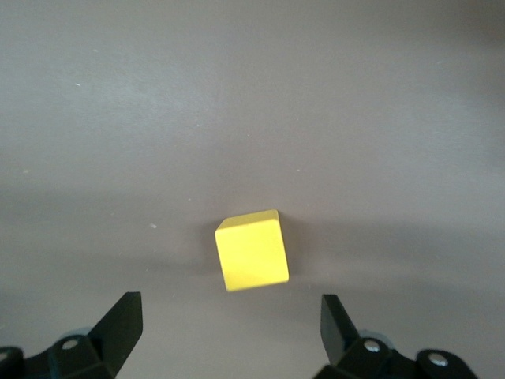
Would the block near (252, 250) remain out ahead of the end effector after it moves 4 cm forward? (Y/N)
Y
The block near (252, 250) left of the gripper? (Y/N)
N
